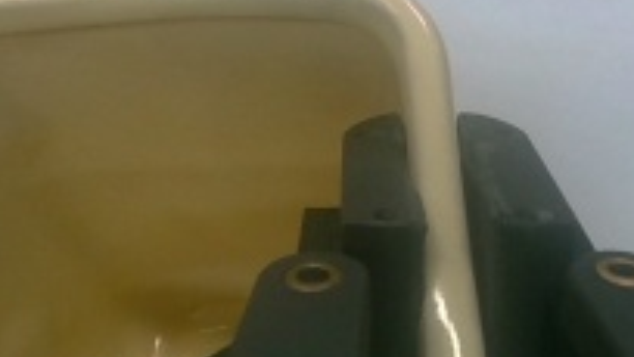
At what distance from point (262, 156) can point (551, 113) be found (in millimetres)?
123

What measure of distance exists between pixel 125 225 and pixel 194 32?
0.055m

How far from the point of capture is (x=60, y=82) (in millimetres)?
102

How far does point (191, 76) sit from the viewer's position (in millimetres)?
102

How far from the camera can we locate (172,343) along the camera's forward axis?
17.9 centimetres

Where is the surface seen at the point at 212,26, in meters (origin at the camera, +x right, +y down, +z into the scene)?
(-0.014, -0.021, 0.094)

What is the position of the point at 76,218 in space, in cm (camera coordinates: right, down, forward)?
(-4.4, 0.7, 12.9)

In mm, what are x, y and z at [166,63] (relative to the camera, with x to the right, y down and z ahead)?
(-22, -17, 101)

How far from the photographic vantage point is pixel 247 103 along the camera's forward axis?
0.106 m

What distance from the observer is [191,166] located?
0.395 ft

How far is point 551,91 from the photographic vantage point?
21.0cm

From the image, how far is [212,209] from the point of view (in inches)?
5.32

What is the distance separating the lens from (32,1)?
92 mm

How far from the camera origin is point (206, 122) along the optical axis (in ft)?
0.362
